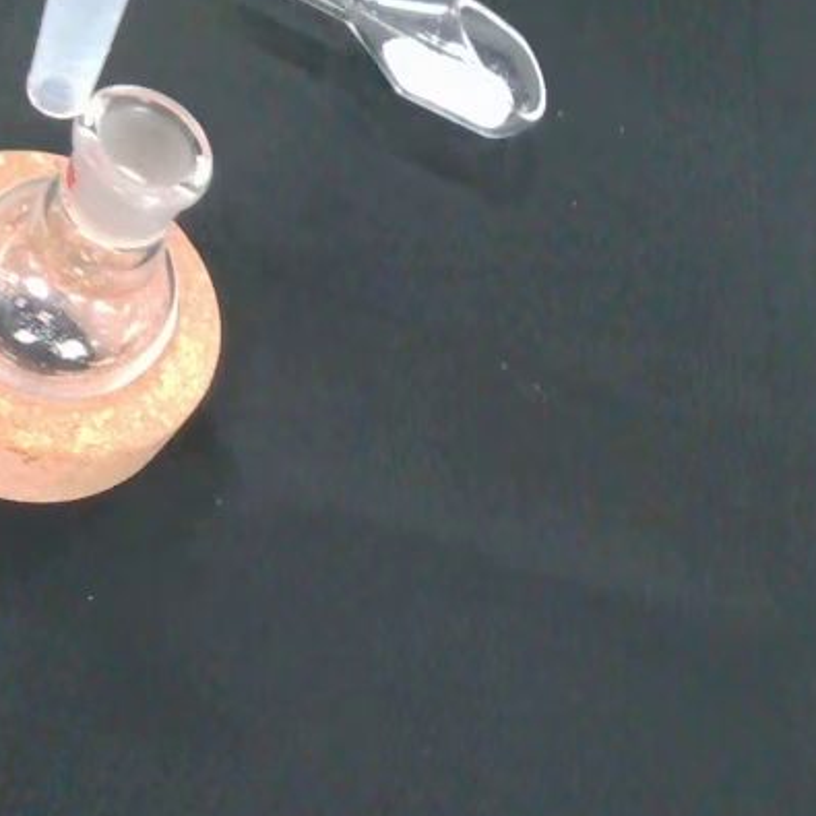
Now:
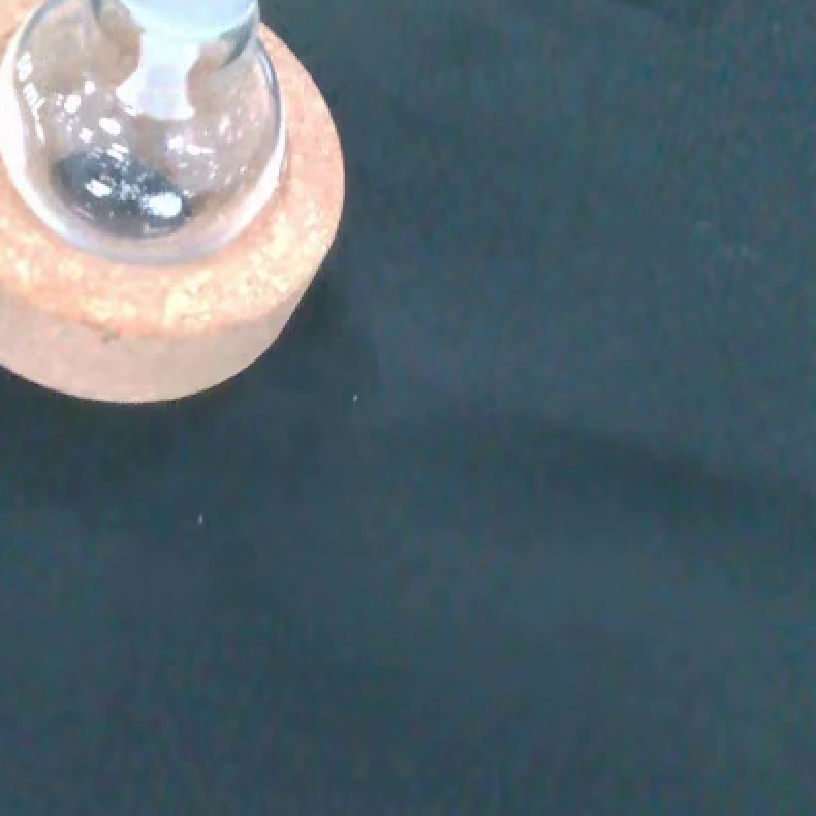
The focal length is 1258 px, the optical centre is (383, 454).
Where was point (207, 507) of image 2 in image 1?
[95, 588]
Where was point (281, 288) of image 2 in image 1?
[167, 423]
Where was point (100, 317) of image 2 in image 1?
[24, 445]
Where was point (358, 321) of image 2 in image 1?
[224, 438]
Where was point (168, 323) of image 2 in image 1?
[77, 450]
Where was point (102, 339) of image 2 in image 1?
[23, 461]
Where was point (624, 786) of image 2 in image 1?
out of view
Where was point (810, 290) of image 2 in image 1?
[586, 421]
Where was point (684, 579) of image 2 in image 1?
[471, 653]
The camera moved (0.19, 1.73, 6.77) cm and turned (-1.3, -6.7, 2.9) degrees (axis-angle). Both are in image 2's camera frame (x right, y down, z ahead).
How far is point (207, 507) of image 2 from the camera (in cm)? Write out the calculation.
Match in image 1: (95, 588)
Lens distortion: small
Without the rotation = (95, 588) rotated by (1.3, 6.7, -2.9) degrees = (253, 567)
Disparity in y = 567 - 507 = 60 px
Pixels from centre = 567 - 454 = 113 px
Depth = (focal length * move down - pixels from centre * move ahead) / disparity = (1258 * 1.73 - 113 * 6.77) / 60 = (2176.34 - 765.01) / 60 = 1411.33 / 60 = 23.5 cm
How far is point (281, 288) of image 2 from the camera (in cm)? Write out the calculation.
Match in image 1: (167, 423)
Lens distortion: small
Without the rotation = (167, 423) rotated by (1.3, 6.7, -2.9) degrees = (314, 402)
Disparity in y = 402 - 288 = 114 px
Pixels from centre = 402 - 454 = -52 px
Depth = (focal length * move down - pixels from centre * move ahead) / disparity = (1258 * 1.73 - (-52) * 6.77) / 114 = (2176.34 - (-352.04)) / 114 = 2528.38 / 114 = 22.2 cm
